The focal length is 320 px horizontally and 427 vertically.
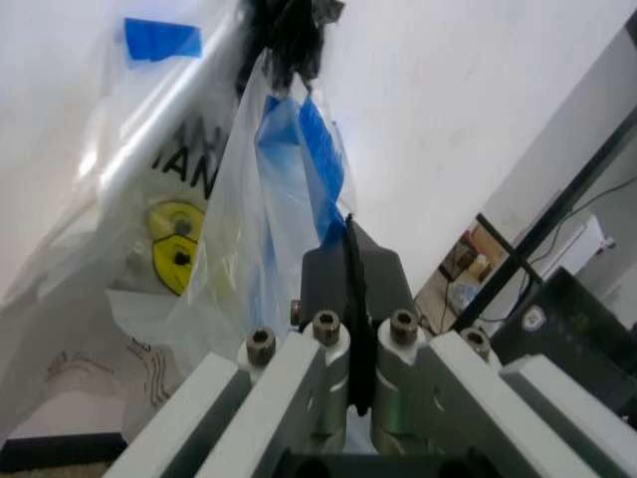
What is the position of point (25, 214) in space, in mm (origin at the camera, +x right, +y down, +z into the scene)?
(-272, -17, 299)

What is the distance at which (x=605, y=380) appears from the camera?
22.60 inches

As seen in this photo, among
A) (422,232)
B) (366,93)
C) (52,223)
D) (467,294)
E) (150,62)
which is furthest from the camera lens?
(467,294)

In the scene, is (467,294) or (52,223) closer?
(52,223)

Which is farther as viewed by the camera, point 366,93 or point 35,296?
point 366,93

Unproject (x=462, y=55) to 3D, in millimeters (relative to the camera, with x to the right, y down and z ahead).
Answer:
(194, -183, 428)

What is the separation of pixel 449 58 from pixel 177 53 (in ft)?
1.109

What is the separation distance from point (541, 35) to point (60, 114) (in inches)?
23.63

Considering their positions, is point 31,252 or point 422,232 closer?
point 31,252

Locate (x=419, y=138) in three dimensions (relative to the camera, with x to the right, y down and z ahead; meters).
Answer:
(0.150, -0.110, 0.471)

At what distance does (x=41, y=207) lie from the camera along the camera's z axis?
301 millimetres

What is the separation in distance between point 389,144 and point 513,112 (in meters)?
0.244

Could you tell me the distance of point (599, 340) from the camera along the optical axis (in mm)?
593

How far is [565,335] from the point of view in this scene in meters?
0.626

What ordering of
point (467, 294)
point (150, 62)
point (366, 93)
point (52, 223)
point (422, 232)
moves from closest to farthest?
point (150, 62)
point (52, 223)
point (366, 93)
point (422, 232)
point (467, 294)

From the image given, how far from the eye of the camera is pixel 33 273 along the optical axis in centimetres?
25.6

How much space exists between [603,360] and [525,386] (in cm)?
71.4

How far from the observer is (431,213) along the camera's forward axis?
1.893 feet

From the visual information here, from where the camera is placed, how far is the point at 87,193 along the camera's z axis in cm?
22.7

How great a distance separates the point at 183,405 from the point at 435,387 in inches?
2.18

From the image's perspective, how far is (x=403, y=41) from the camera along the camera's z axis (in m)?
0.381

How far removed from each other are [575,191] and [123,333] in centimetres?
136.0

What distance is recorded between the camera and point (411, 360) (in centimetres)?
8.2
